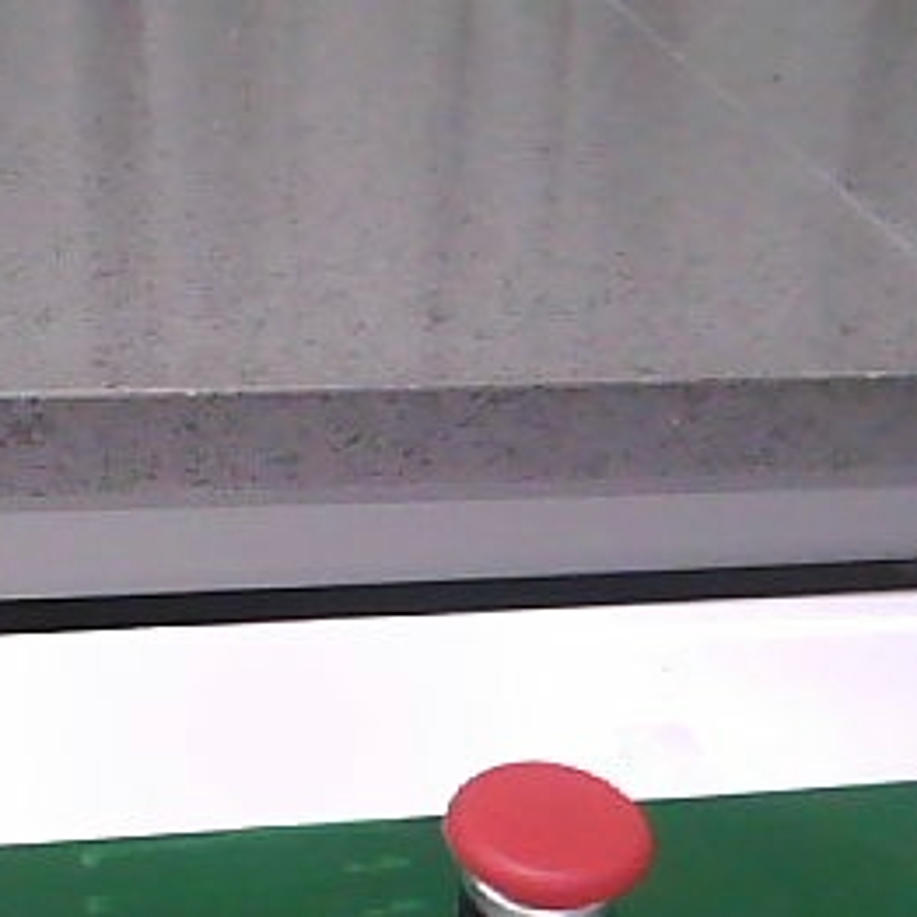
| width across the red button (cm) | 3.7 |
